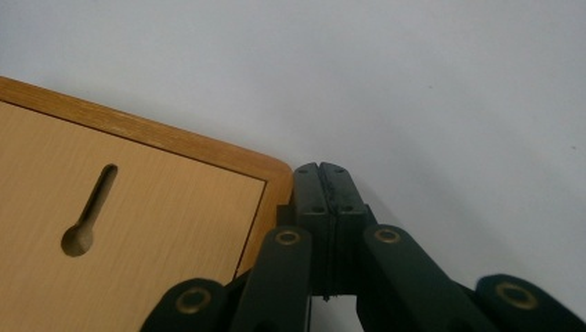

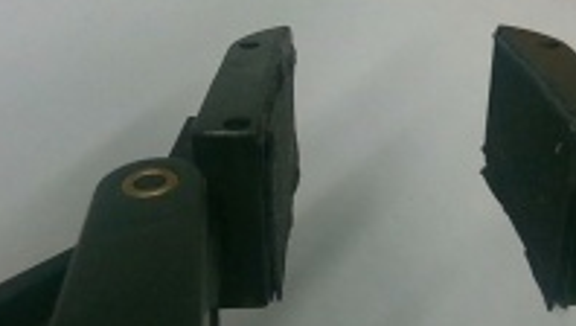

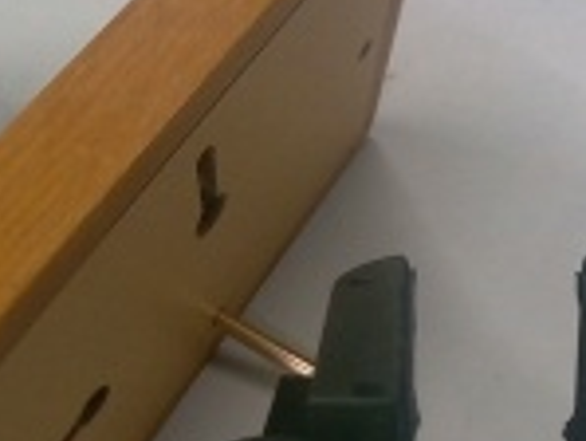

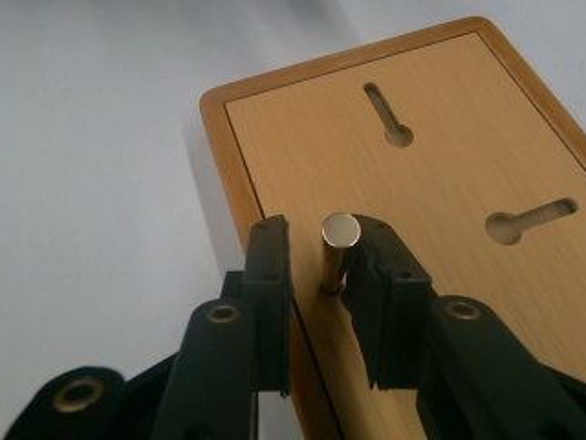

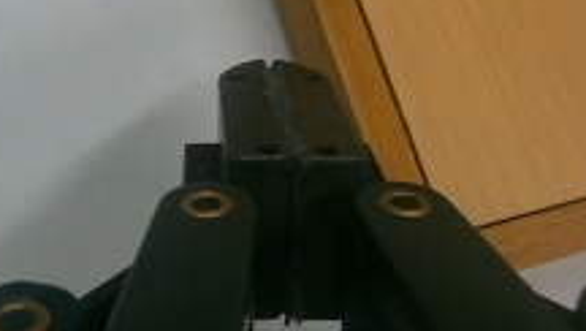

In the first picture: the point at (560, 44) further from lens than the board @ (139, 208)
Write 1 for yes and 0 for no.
1
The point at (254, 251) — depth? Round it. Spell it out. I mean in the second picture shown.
nine centimetres
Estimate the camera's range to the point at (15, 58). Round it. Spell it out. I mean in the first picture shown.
thirteen centimetres
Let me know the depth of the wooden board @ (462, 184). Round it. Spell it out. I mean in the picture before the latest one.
fourteen centimetres
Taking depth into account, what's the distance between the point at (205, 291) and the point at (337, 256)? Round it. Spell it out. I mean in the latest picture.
three centimetres
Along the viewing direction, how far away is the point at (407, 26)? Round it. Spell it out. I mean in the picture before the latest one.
nineteen centimetres
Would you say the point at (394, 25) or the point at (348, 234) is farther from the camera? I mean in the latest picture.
the point at (394, 25)
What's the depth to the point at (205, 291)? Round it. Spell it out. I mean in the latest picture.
six centimetres
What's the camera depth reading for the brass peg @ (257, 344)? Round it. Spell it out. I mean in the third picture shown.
twenty-three centimetres
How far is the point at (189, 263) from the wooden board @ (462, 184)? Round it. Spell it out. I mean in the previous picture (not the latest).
ten centimetres
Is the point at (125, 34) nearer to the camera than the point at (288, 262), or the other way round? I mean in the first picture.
the point at (288, 262)
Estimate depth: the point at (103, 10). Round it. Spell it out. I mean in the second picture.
fifteen centimetres
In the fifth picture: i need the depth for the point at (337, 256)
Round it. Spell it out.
eight centimetres
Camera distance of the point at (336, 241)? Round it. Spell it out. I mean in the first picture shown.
eight centimetres
